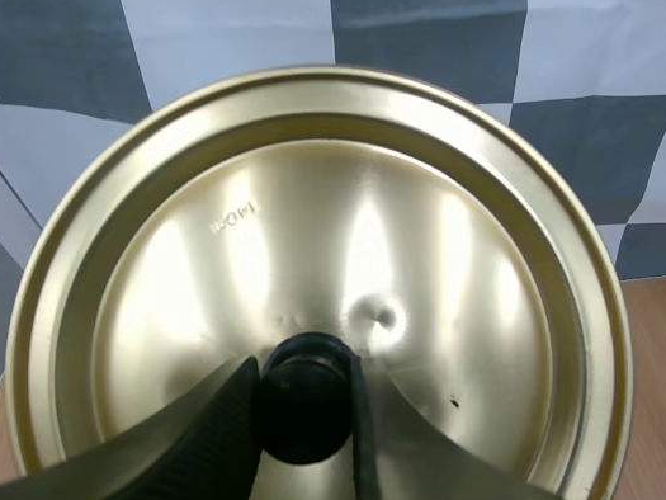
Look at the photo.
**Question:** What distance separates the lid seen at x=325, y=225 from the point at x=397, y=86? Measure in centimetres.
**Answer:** The direct distance between the lid seen at x=325, y=225 and the point at x=397, y=86 works out to 4.8 centimetres.

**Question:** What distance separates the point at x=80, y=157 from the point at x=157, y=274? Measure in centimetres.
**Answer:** The direct distance between the point at x=80, y=157 and the point at x=157, y=274 works out to 38.2 centimetres.

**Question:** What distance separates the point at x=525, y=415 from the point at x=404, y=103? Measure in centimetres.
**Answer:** The direct distance between the point at x=525, y=415 and the point at x=404, y=103 works out to 10.2 centimetres.

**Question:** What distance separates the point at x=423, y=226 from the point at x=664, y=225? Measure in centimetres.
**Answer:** The direct distance between the point at x=423, y=226 and the point at x=664, y=225 works out to 50.4 centimetres.

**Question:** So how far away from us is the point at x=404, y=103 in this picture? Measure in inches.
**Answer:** From where the picture was taken, the point at x=404, y=103 is about 5.9 inches away.

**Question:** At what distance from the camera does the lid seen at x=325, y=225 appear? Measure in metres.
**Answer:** The depth of the lid seen at x=325, y=225 is 0.153 metres.

